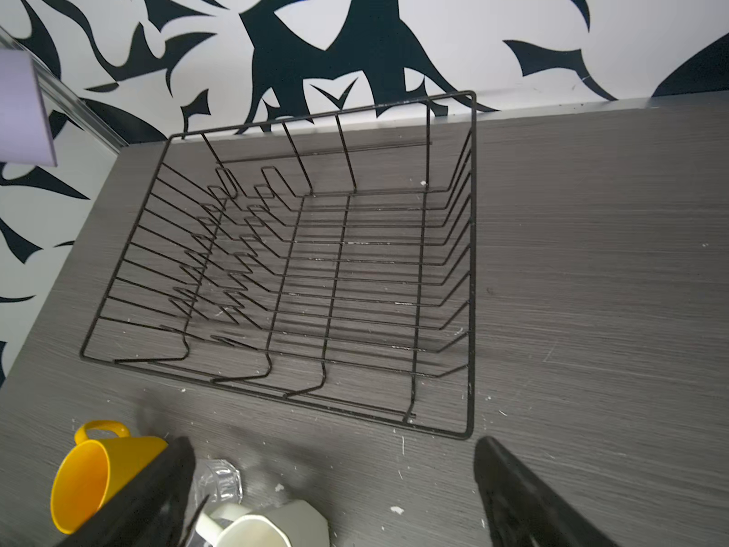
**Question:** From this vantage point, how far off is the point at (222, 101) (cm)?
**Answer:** Estimated at 56.9 cm.

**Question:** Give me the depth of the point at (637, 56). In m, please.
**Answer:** I'd say 0.414 m.

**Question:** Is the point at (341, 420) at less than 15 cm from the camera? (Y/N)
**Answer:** N.

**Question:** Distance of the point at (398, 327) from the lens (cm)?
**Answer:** That's 38.5 cm.

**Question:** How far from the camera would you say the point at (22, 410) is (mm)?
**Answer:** Its depth is about 459 mm.

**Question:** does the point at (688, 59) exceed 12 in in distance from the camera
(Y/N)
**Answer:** Y.

